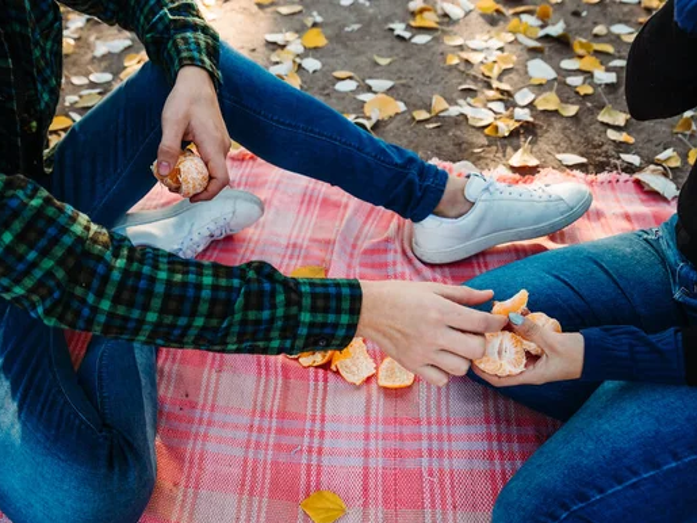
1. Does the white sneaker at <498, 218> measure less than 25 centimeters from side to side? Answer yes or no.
Yes
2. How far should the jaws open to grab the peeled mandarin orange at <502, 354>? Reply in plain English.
Somewhere near 6 centimeters.
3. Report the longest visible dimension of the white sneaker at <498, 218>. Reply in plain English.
Roughly 28 centimeters at its longest.
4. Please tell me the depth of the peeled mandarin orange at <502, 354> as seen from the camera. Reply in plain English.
Its depth is about 113 centimeters.
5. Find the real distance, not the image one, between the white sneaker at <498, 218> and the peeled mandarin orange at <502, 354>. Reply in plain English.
approx 37 centimeters
